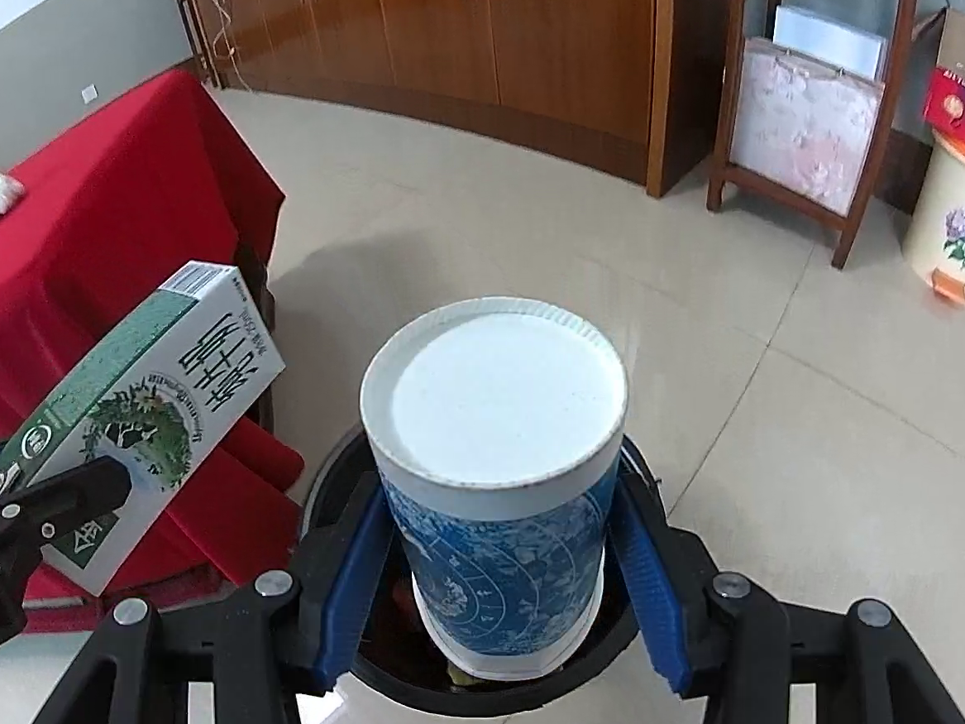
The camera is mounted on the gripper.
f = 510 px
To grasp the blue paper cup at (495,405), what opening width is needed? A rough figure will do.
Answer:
0.05 meters.
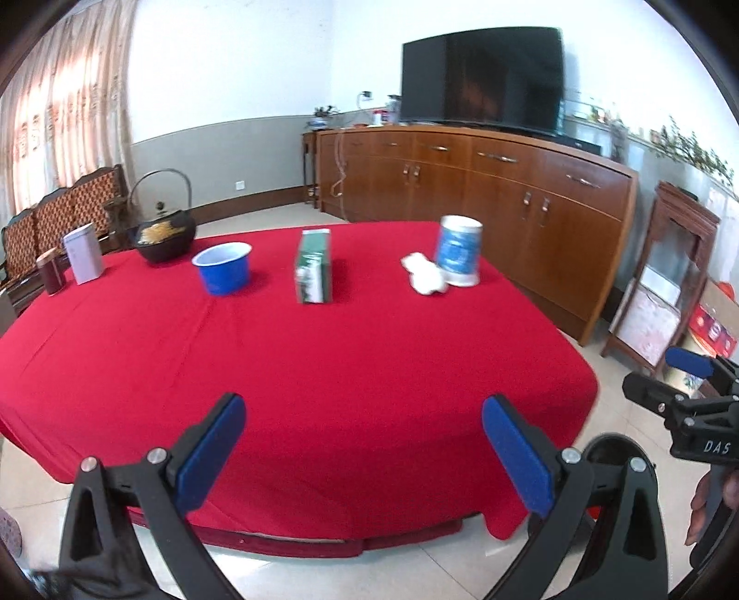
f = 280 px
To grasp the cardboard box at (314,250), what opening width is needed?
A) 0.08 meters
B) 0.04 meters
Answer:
B) 0.04 meters
